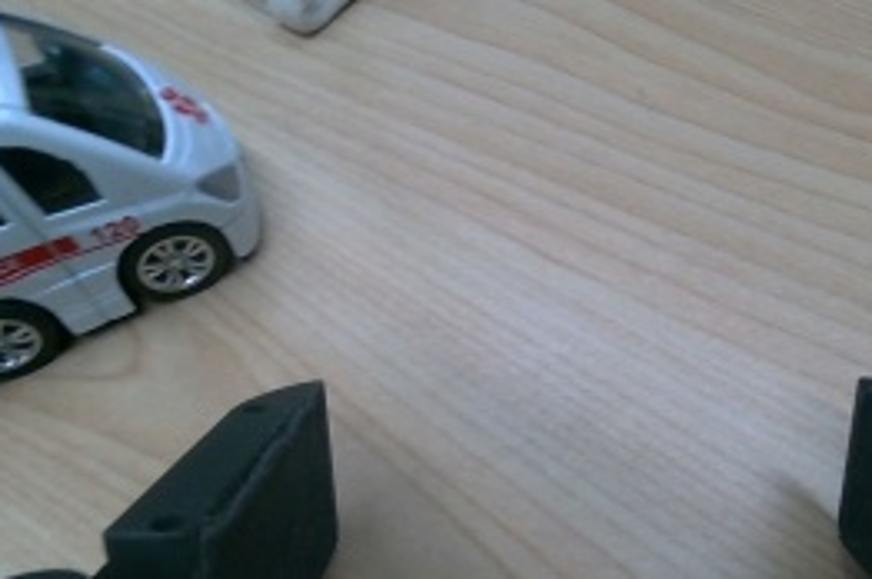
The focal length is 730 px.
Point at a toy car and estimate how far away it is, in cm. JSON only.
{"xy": [41, 204], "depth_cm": 10.1}
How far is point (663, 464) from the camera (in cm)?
11.0
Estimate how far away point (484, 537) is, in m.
0.10
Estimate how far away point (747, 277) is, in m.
0.13
